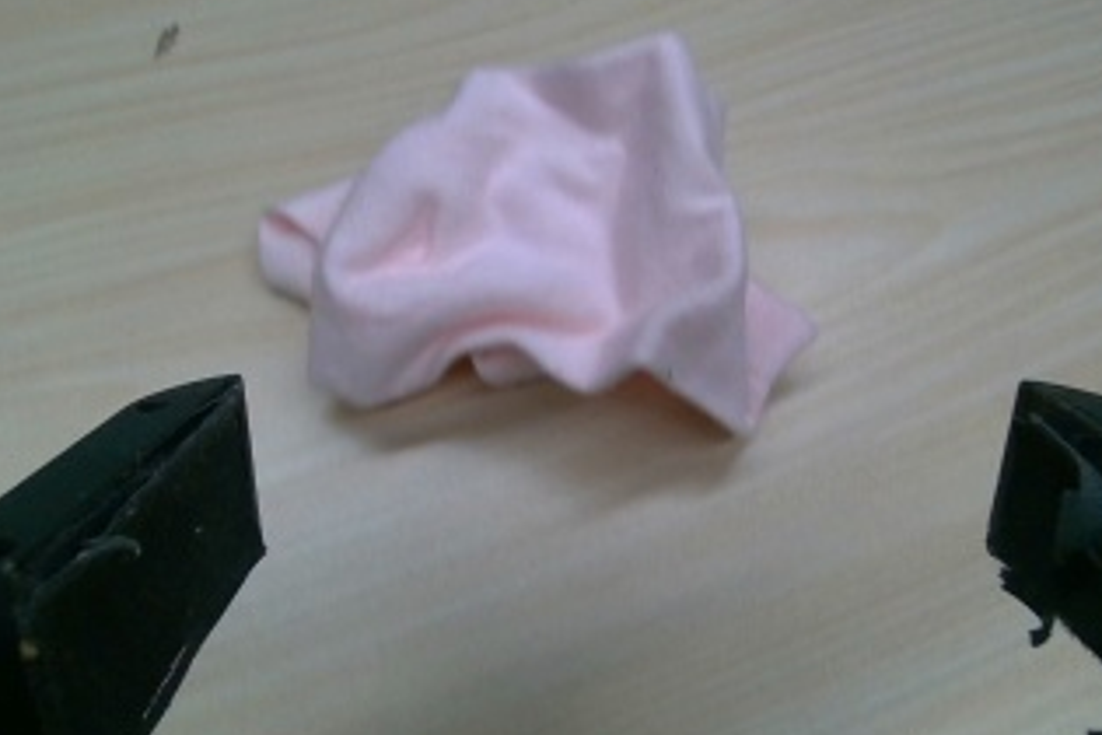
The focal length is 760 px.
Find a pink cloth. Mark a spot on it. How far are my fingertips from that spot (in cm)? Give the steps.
Where the fingertips would meet: pixel (621, 407), depth ≈ 11.2 cm
Pink cloth: pixel (523, 246), depth ≈ 16.0 cm
Ahead = object depth - fingertip depth = 16.0 - 11.2 = 4.8 cm
Right of the fingertips ≈ -1.6 cm
Down from the fingertips ≈ -3.1 cm
Distance = √(ahead² + right² + down²) = √(4.8² + (-1.6)² + (-3.1)²) = 5.9 cm
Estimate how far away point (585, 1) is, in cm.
25.0
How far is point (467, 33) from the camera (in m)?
0.240
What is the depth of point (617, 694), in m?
0.142
